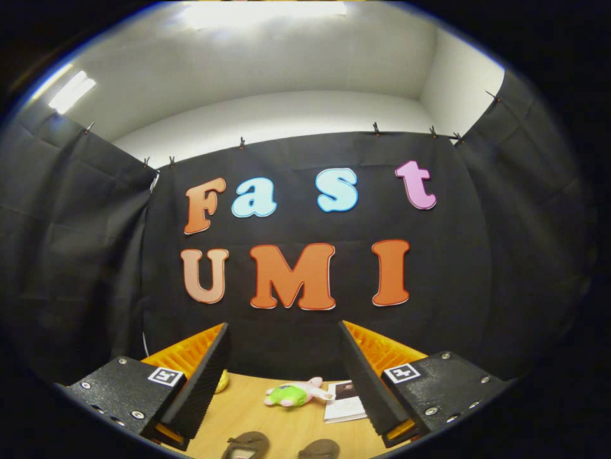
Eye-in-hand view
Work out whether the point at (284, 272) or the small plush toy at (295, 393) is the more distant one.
the point at (284, 272)

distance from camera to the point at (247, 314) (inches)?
32.9 inches

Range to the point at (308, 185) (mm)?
993 millimetres

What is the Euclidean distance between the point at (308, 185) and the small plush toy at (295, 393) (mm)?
973 millimetres

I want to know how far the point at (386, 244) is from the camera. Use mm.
843 millimetres

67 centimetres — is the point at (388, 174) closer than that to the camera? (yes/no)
no

